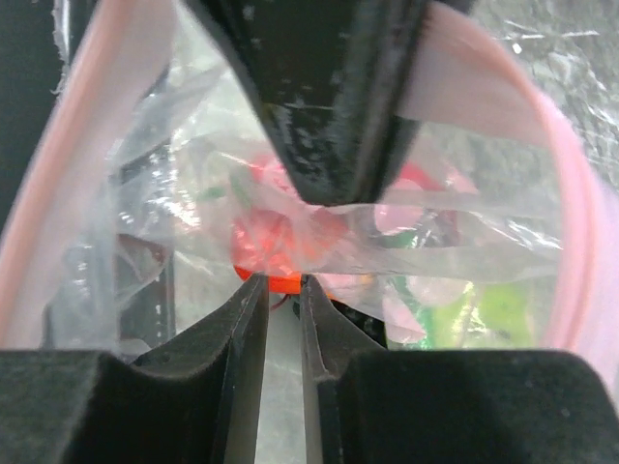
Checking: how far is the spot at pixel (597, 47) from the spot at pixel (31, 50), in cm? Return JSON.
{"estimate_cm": 41.1}
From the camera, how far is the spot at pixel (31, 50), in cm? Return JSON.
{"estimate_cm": 29.3}
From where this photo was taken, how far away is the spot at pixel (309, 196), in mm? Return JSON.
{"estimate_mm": 73}
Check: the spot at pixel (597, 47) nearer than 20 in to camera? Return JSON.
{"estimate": true}
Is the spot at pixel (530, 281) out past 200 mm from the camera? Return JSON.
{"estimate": true}
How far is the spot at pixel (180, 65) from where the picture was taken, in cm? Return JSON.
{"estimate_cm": 29.9}
